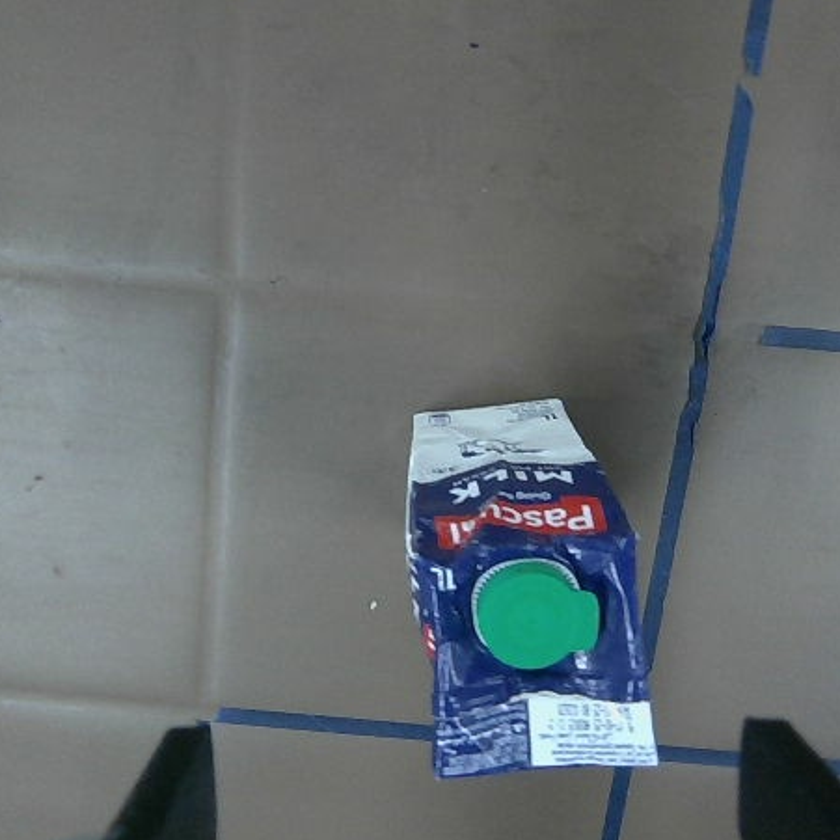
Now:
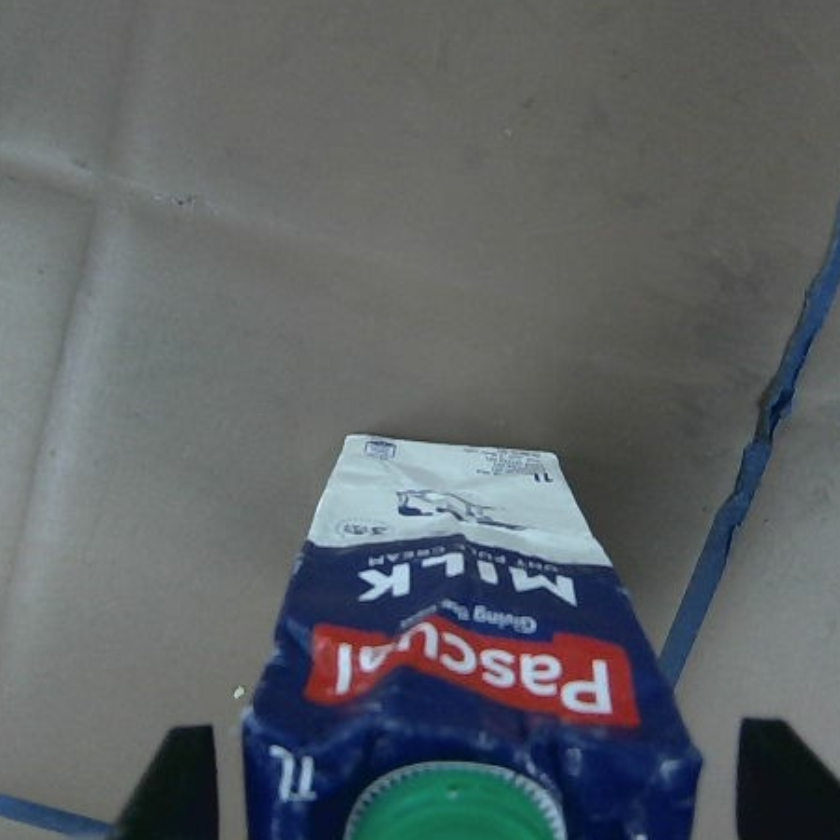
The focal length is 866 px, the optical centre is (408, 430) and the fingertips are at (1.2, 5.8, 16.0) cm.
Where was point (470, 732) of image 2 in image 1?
[524, 545]
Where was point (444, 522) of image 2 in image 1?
[491, 456]
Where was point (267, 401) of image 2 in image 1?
[355, 403]
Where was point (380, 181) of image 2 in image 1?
[404, 240]
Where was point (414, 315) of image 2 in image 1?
[444, 325]
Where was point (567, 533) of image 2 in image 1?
[569, 448]
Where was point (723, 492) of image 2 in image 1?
[681, 402]
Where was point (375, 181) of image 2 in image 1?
[400, 241]
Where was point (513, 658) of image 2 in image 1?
[540, 513]
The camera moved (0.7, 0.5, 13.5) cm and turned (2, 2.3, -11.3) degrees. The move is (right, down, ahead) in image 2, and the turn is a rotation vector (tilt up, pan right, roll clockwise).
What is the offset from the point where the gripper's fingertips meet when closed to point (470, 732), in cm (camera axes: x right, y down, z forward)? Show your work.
Match in image 1: (524, 545)
Lens distortion: small
With the camera's turn undone = (524, 545) rotated by (-2, -2.3, 11.3) degrees = (462, 592)
Shift in y = 592 - 732 = -140 px
Pixels from centre = 592 - 430 = 162 px
Depth = (focal length * move down - pixels from centre * move ahead) / shift = (866 * 0.5 - 162 * 13.5) / (-140) = (433 - 2187) / (-140) = -1754 / (-140) = 12.5 cm
Right of the camera = (x - centre x) * depth / focal length = (470 - 408) * 12.5 / 866 = 0.9 cm
Down from the camera = (y - centre y) * depth / focal length = (732 - 430) * 12.5 / 866 = 4.4 cm
From the fingertips = (right, down, depth) - fingertips = (0.9, 4.4, 12.5) - (1.2, 5.8, 16.0) = (-0.3, -1.4, -3.5) cm
Between the fingers? maybe
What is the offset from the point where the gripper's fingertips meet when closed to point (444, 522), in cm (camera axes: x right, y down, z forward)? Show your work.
Match in image 1: (491, 456)
Lens distortion: small, but the point shifts too little to triangulate reliably
Depth by eye ≈ 22.0 cm
Right of the camera = (x - centre x) * depth / focal length = (444 - 408) * 22.0 / 866 = 0.9 cm
Down from the camera = (y - centre y) * depth / focal length = (522 - 430) * 22.0 / 866 = 2.3 cm
From the fingertips = (right, down, depth) - fingertips = (0.9, 2.3, 22.0) - (1.2, 5.8, 16.0) = (-0.3, -3.5, 6.0) cm
Between the fingers? no
